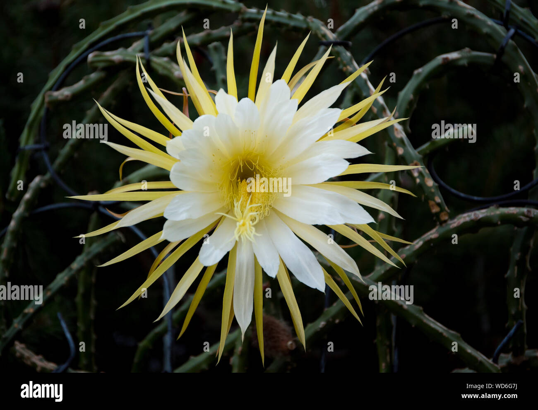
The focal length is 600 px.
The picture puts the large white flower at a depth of forty-nine centimetres.
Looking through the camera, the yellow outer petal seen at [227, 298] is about forty-nine centimetres away.
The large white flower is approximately twenty-seven centimetres in width.
